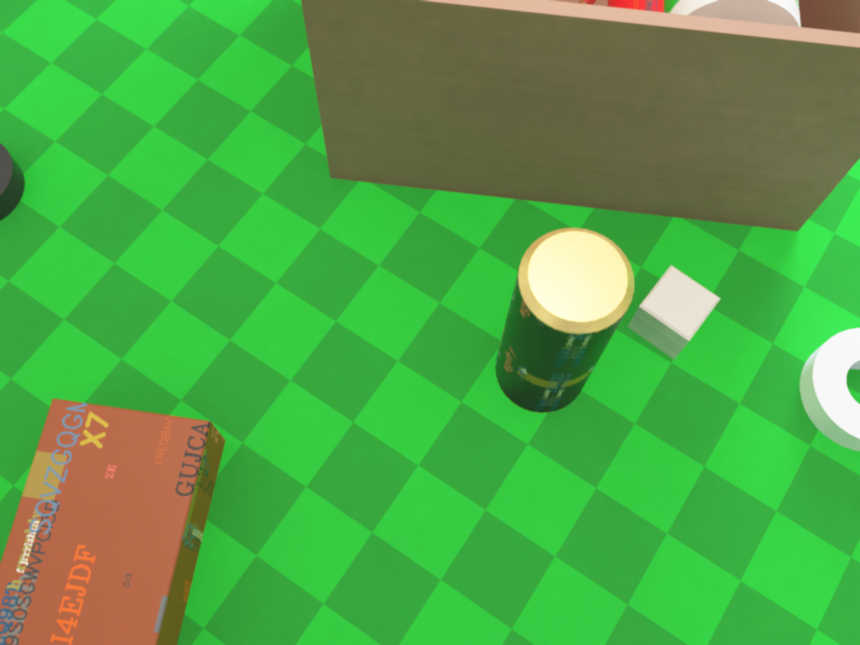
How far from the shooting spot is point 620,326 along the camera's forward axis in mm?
539

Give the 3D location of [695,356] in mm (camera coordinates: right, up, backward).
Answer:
(159, -20, -533)

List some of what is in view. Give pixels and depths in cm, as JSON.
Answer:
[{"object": "can", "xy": [561, 317], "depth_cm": 39.6}]

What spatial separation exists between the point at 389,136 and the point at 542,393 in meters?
0.175

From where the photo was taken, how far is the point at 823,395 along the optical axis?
505 mm

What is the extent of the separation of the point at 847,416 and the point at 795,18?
21.8 centimetres

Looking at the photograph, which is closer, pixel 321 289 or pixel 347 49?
pixel 347 49

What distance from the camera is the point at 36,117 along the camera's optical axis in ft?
1.932

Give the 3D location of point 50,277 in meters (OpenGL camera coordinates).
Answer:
(-0.232, 0.027, -0.546)

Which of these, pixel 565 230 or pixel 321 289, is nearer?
pixel 565 230

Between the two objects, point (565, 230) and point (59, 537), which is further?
point (59, 537)

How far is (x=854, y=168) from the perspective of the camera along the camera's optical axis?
58.4cm

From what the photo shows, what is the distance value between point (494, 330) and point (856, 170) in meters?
0.267

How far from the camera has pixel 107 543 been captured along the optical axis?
0.446 metres

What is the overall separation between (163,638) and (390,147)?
0.297 meters

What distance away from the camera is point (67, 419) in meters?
0.470

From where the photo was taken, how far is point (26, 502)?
1.487 ft

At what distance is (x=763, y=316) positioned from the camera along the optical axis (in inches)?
21.39
